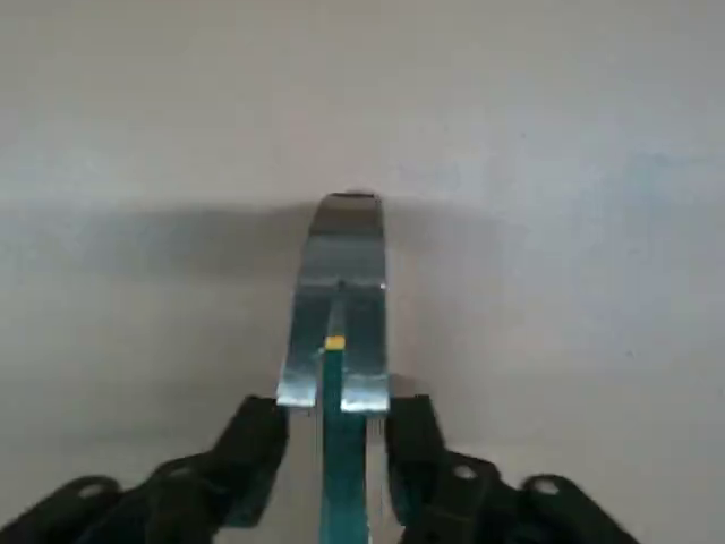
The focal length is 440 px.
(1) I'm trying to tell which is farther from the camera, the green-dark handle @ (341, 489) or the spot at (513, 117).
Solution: the spot at (513, 117)
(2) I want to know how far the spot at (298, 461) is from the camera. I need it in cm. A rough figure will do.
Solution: 20 cm
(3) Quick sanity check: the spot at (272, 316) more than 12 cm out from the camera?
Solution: yes
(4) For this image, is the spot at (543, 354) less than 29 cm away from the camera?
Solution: yes
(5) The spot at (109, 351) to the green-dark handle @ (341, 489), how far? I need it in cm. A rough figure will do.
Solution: 13 cm
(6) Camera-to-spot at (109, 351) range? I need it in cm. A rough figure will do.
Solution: 19 cm
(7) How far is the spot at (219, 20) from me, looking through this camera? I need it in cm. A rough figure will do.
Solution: 17 cm
